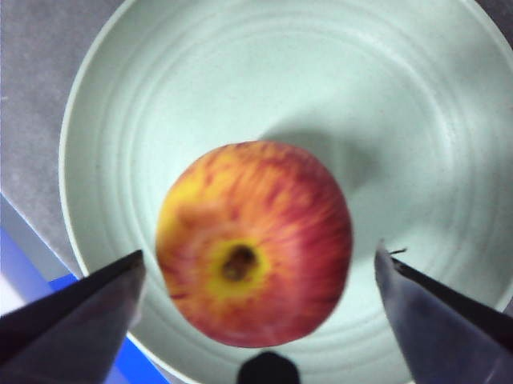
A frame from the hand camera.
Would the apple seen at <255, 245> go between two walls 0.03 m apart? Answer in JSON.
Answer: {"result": false}
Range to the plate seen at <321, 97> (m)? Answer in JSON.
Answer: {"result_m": 0.157}
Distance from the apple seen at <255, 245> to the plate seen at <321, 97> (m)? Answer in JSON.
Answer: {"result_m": 0.080}
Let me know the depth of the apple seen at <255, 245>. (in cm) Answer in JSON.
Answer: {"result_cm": 11.0}
